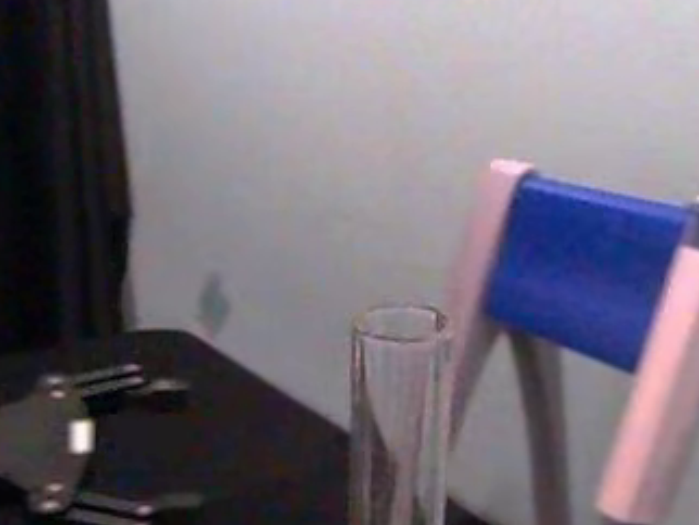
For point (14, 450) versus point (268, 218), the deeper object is point (268, 218).
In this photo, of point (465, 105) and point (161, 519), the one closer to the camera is point (161, 519).
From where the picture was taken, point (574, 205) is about three hundred seventy-one millimetres away.
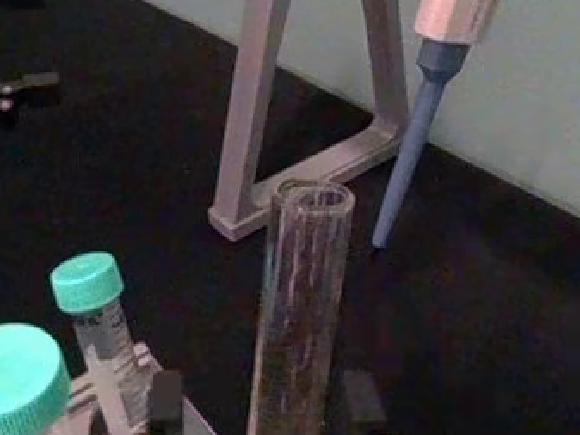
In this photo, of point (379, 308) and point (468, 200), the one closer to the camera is point (379, 308).
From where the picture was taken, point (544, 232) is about four hundred eighteen millimetres away.
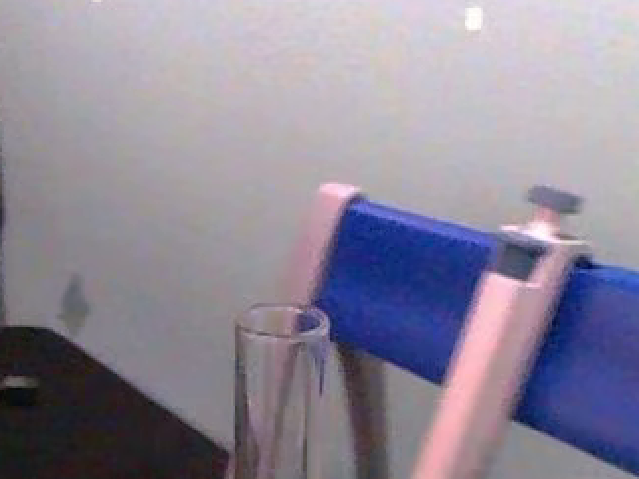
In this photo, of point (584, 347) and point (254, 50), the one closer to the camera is point (584, 347).
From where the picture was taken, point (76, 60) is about seven hundred ninety-three millimetres away.
